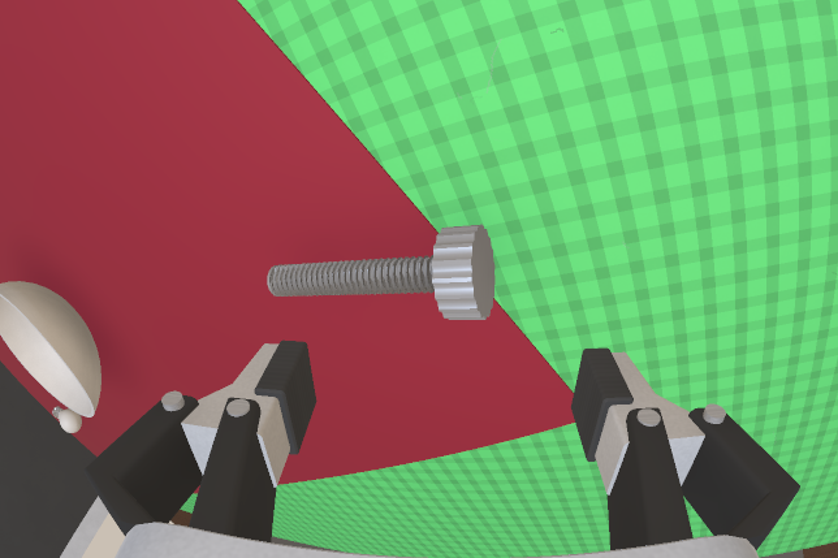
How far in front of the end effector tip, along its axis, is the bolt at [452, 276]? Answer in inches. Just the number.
1.2
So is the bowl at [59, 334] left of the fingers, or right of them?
left
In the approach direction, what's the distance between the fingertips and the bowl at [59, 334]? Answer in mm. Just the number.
102
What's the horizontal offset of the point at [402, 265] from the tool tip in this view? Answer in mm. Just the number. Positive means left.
+14
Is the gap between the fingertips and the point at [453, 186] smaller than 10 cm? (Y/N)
Y
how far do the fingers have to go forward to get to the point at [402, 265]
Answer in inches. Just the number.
1.8
